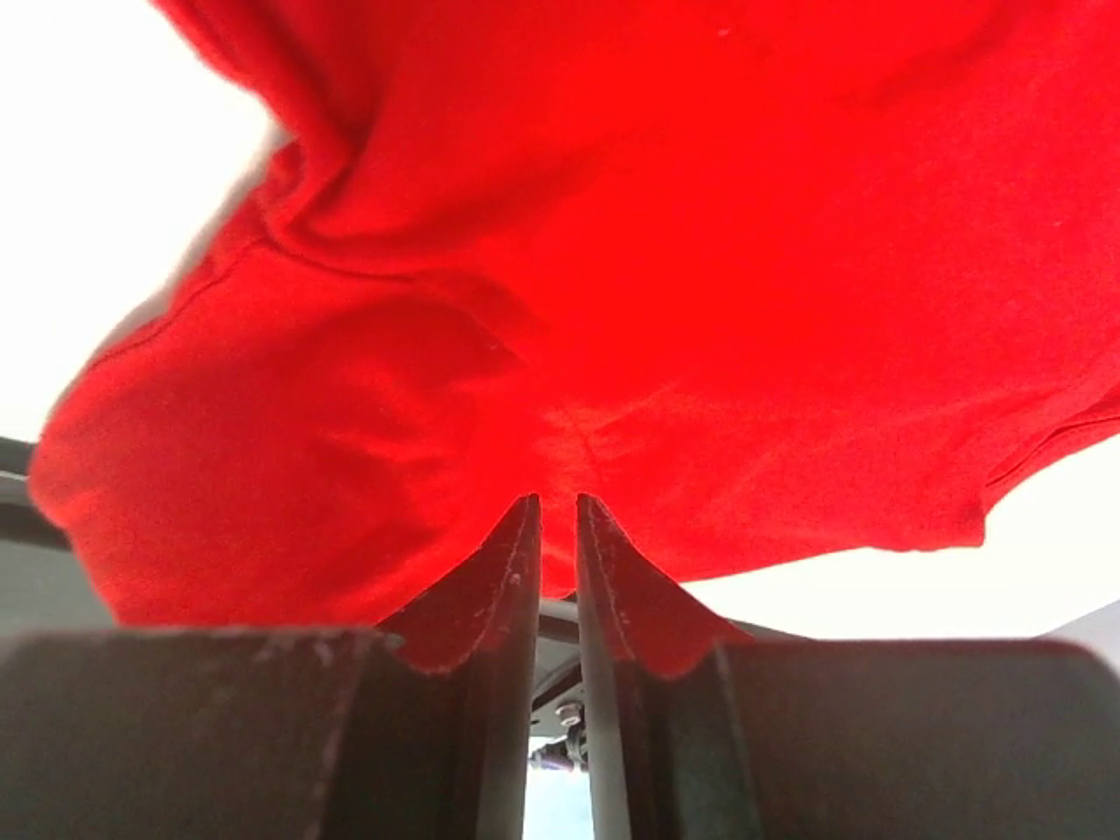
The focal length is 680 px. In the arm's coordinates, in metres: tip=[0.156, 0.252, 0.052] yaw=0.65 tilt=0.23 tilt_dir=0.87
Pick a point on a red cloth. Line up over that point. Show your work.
Red cloth: pixel (700, 230)
Where the gripper would land: (525, 402)
Gap right in the image ≈ 0.041 m
Gap up in the image ≈ 0.042 m
Image right, in the arm's axes = (cos(yaw), sin(yaw)) = (cos(0.65), sin(0.65)) = (0.796, 0.605)
Image up, in the arm's axes = (-sin(yaw), cos(yaw)) = (-0.605, 0.796)
Move = gap right × image right + gap up × image up = 0.041 × (0.796, 0.605) + 0.042 × (-0.605, 0.796) = (0.007, 0.058) m
New position = tip + move = (0.156, 0.252) + (0.007, 0.058) = (0.163, 0.310) m
Distance to move = √(0.007² + 0.058²) = 0.058 m
Lined up already (within 0.02 m)? 0.058 ≥ 0.02, so no
